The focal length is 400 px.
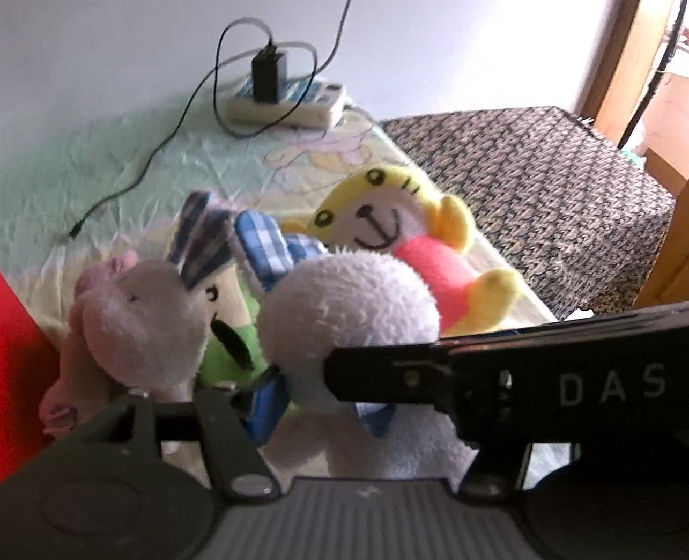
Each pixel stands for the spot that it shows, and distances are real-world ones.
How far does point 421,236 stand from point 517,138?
0.685m

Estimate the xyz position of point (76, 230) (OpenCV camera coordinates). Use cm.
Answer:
(-29.6, -5.2, 36.6)

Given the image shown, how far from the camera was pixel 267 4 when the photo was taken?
0.508 metres

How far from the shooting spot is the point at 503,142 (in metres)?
0.781

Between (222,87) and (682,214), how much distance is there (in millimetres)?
1325

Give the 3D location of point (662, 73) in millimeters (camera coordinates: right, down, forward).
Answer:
(1130, -745, 945)

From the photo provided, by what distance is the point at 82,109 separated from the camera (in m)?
0.484

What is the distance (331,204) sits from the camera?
30.9 centimetres

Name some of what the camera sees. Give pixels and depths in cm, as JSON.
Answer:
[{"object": "green-bodied toy", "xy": [229, 339], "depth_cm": 21.4}, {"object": "brown patterned mattress", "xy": [547, 183], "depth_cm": 70.1}, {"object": "power strip", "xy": [288, 103], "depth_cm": 49.4}, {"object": "pink plush", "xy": [138, 323], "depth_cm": 18.4}, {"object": "pale green sheet", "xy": [90, 156], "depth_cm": 46.5}]

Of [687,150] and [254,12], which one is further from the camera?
[687,150]

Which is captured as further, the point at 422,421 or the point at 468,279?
the point at 468,279

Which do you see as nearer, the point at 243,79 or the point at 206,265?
the point at 206,265

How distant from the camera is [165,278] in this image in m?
0.204

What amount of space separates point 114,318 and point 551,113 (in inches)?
43.92

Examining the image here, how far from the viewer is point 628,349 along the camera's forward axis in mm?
59

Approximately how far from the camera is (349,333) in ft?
0.414

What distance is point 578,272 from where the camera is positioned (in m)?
0.665

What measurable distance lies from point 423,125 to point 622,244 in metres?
0.504
